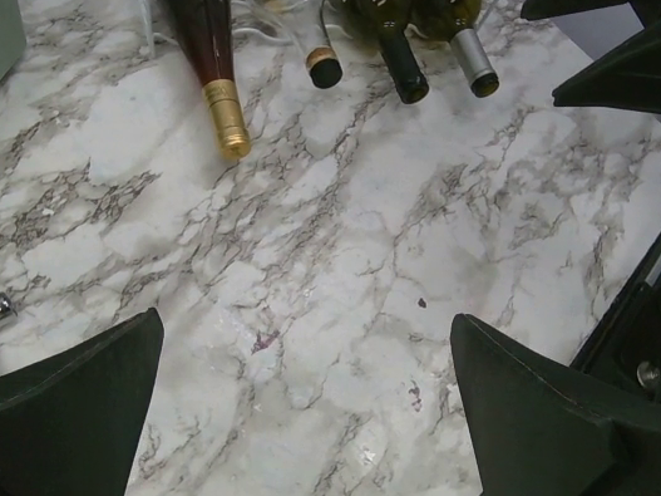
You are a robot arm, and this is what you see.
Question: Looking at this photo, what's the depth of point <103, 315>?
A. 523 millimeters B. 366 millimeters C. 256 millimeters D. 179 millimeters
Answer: B

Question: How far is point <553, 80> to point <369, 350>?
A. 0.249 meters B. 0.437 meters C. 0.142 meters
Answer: B

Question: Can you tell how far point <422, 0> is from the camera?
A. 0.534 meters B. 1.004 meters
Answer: A

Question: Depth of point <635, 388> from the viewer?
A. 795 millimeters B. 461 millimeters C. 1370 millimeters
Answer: B

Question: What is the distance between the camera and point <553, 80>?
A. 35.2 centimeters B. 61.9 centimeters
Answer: B

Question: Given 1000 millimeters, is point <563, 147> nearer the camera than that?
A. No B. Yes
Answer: B

